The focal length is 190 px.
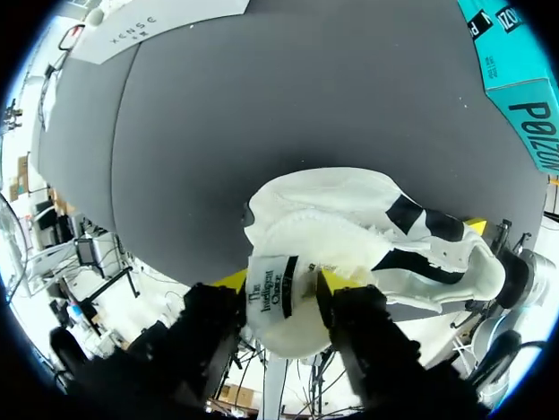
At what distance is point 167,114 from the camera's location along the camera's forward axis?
187 millimetres

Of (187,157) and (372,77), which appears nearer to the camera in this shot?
(372,77)

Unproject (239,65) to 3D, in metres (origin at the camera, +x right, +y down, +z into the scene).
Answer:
(-0.046, -0.160, 0.163)

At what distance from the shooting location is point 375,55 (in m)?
0.139

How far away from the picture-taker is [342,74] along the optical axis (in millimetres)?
153

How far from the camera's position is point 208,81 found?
0.171 m

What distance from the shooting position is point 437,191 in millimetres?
171

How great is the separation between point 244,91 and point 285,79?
0.150ft

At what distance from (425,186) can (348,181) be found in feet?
0.366

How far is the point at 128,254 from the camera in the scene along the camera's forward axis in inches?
49.64

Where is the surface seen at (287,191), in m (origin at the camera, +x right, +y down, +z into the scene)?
(0.006, -0.016, 0.160)

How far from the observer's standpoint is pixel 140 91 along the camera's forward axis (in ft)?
0.592

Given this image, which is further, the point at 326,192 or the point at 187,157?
the point at 187,157

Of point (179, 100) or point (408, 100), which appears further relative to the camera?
point (179, 100)

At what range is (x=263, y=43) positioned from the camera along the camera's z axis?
0.151 meters

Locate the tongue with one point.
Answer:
[274, 293]

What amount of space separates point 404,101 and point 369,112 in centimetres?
5.1

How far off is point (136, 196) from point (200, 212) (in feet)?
0.401
